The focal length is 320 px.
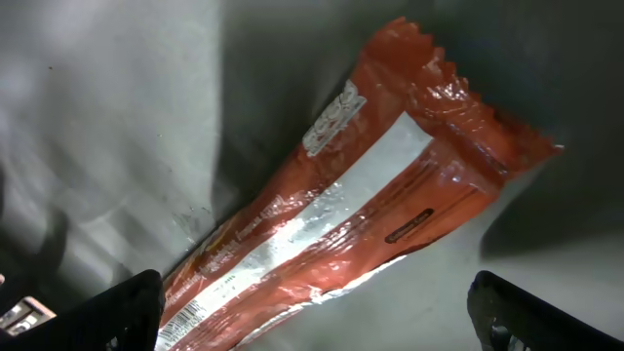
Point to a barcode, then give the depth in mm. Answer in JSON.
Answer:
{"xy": [185, 327], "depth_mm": 124}

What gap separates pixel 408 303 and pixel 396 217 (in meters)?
0.06

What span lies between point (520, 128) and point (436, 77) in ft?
0.09

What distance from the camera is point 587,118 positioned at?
77 mm

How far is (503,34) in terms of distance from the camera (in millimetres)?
72

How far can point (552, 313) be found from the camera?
6.5 cm

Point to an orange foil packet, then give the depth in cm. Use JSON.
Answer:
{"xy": [370, 195], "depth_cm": 7.7}

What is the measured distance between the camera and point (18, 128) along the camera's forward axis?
10.8 centimetres

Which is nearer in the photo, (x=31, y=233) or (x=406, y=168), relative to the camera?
(x=406, y=168)

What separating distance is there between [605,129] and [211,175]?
4.36 inches

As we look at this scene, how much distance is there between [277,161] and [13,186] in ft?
0.35

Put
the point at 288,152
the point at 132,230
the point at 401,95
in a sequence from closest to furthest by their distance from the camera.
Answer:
the point at 401,95 → the point at 288,152 → the point at 132,230

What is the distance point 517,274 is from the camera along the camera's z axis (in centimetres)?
10.3

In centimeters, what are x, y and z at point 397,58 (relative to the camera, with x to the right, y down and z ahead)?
(1.8, -2.6, 6.9)

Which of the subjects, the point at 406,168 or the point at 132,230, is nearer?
the point at 406,168

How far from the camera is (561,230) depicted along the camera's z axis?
0.09 meters

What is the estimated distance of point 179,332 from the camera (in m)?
0.13

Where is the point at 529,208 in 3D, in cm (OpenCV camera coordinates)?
(6.3, 1.0, 9.2)

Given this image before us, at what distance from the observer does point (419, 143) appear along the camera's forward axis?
0.07 meters
